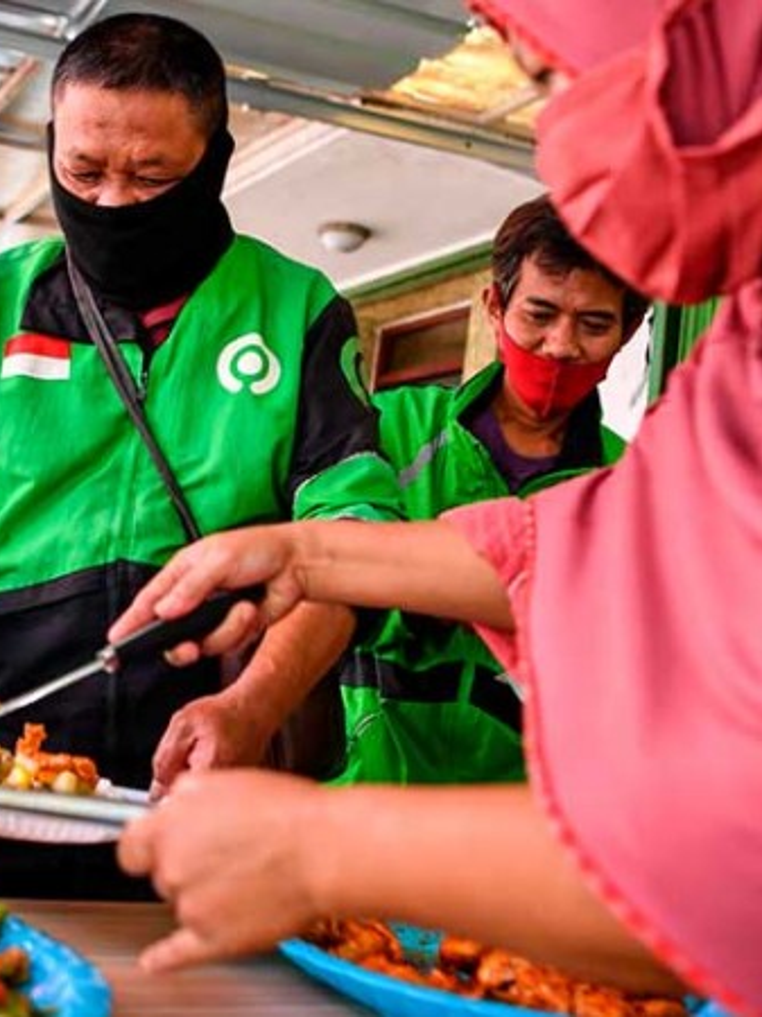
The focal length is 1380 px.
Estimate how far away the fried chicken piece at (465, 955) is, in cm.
151.4
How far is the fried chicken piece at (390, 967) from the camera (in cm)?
139.1
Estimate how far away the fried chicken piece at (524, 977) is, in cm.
140.8
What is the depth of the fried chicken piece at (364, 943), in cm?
147.5
